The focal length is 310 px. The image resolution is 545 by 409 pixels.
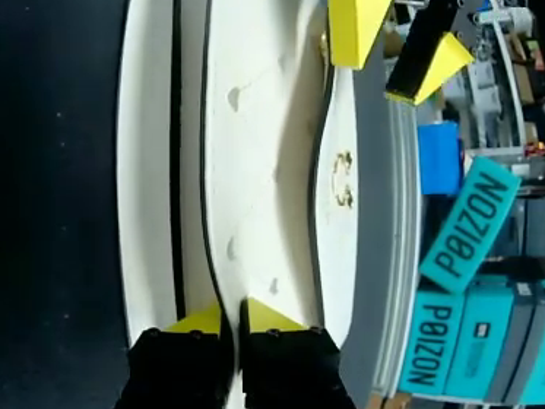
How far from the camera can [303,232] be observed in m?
0.129

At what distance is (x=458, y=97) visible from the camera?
2.105m

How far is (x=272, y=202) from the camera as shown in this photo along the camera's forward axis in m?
0.113

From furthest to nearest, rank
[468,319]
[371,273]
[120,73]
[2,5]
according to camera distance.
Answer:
[468,319] > [371,273] > [120,73] > [2,5]

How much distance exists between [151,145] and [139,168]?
1.1 cm

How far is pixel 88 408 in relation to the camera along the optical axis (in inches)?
3.71

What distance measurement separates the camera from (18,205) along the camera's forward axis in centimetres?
7.8

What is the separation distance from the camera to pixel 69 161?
0.308 feet

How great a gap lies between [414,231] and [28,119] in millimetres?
834

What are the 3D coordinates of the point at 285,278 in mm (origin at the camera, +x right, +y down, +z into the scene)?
(6, 30, 123)

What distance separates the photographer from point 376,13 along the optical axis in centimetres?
8.8

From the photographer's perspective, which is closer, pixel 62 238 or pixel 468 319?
pixel 62 238

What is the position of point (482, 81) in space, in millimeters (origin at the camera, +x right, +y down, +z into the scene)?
(1759, -949, 1956)

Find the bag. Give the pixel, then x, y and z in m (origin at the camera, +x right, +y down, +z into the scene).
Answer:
(249, 113), at (-0.007, -0.030, 0.099)

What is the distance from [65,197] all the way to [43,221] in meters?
0.012

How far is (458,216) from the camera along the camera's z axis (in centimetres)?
70.0

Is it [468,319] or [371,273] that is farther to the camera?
[468,319]

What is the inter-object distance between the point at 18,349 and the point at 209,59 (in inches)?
4.76
